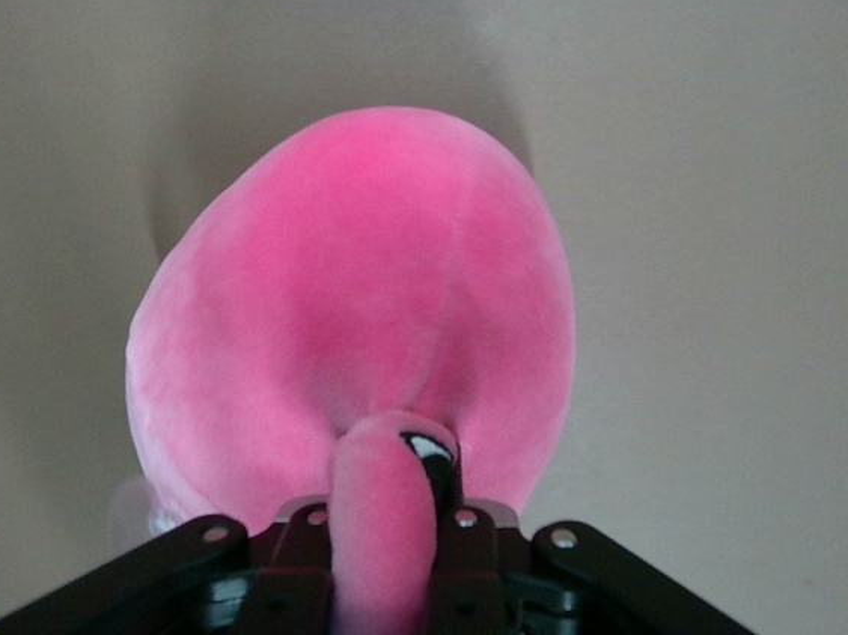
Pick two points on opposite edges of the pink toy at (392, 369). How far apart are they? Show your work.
Real size ~ 13.9 cm
Opposite edges: (192, 226), (539, 473)
Apparent size = sqrt((539 - 192)**2 + (473 - 226)**2) = 426 px
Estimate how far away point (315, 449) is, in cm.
16.0
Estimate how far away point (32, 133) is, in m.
0.23
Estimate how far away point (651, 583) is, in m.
0.10
